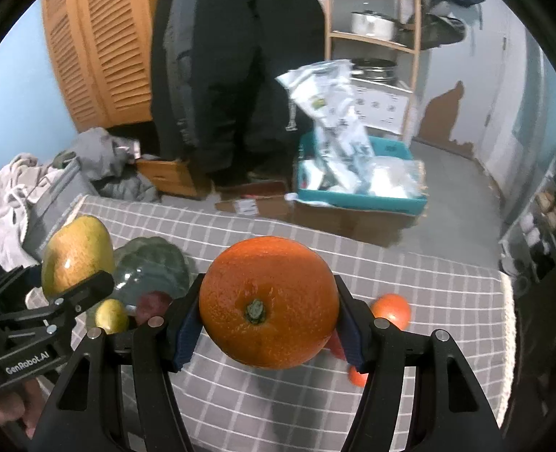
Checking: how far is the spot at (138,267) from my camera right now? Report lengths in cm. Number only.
37.2
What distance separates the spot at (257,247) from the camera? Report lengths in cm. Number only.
9.2
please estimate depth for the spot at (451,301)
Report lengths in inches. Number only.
12.1
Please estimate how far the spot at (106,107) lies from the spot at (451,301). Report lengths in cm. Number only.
129.2
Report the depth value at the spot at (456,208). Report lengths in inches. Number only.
37.2
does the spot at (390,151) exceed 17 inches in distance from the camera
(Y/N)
Y
